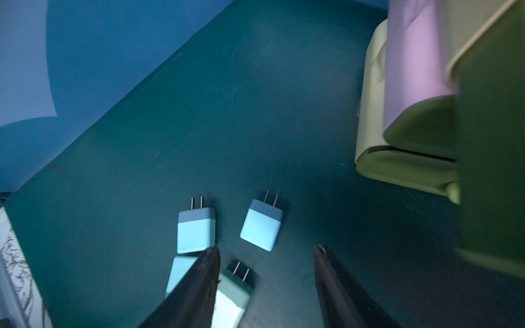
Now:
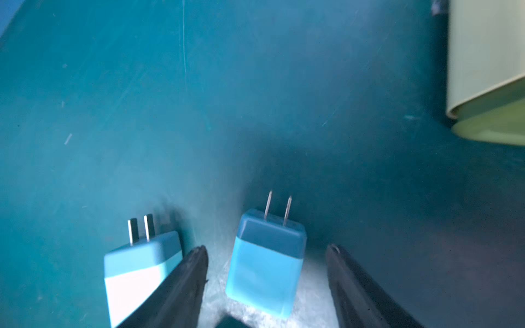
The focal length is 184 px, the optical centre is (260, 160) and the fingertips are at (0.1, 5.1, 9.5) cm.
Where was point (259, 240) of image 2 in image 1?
[261, 211]
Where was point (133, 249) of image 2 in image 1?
[194, 210]
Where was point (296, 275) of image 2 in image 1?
[277, 229]
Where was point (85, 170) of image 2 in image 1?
[167, 171]
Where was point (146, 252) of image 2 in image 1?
[200, 212]
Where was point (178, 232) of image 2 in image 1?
[215, 209]
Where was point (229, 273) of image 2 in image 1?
[243, 226]
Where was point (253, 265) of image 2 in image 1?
[255, 222]
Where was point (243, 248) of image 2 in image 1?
[252, 213]
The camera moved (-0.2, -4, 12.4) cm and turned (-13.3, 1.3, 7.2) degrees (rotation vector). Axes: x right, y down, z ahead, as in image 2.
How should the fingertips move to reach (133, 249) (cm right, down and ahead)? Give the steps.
Match in image 1: (194, 210)
Lens distortion: small
Without the rotation = (194, 210) rotated by (13.3, -1.3, -7.2) degrees = (196, 174)
Shift in y = 174 - 249 = -75 px
Pixels from centre = 174 - 160 = 14 px
Depth = (focal length * move down - pixels from centre * move ahead) / shift = (184 * (-4) - 14 * 12.4) / (-75) = (-736 - 173.6) / (-75) = -909.6 / (-75) = 12.1 cm
Right of the camera ≈ -8.4 cm
Down from the camera ≈ 5.5 cm
From the fingertips = (right, down, depth) - fingertips = (-8.4, 5.5, 12.1) - (0.1, 5.1, 9.5) = (-8.5, 0.4, 2.6) cm
Between the fingers? no
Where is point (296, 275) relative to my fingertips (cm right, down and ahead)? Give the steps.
Match in image 1: (277, 229)
Lens distortion: small
Without the rotation = (277, 229) rotated by (13.3, -1.3, -7.2) degrees = (277, 181)
Shift in y = 181 - 275 = -94 px
Pixels from centre = 181 - 160 = 21 px
Depth = (focal length * move down - pixels from centre * move ahead) / shift = (184 * (-4) - 21 * 12.4) / (-94) = (-736 - 260.4) / (-94) = -996.4 / (-94) = 10.6 cm
Right of the camera ≈ 2.1 cm
Down from the camera ≈ 6.2 cm
From the fingertips = (right, down, depth) - fingertips = (2.1, 6.2, 10.6) - (0.1, 5.1, 9.5) = (2.0, 1.1, 1.1) cm
Between the fingers? maybe
